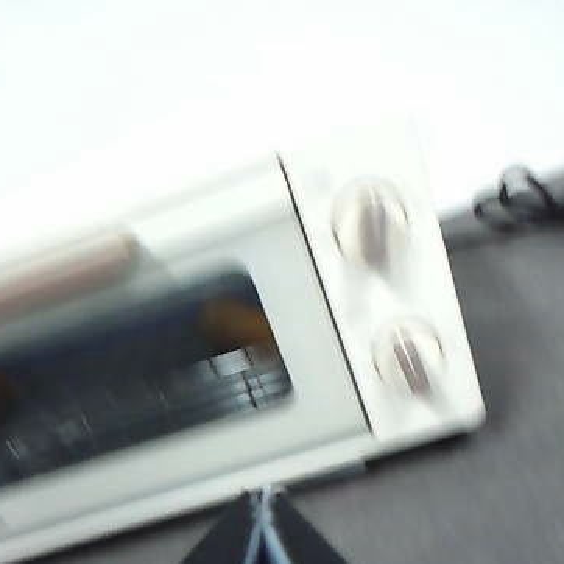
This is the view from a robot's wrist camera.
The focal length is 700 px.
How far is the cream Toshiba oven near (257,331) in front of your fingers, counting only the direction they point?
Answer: 24.4 cm
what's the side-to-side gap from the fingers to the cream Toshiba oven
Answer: left 0.5 cm
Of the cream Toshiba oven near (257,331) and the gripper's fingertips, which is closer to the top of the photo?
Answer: the cream Toshiba oven near (257,331)
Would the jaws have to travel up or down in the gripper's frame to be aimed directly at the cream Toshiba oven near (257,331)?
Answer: down
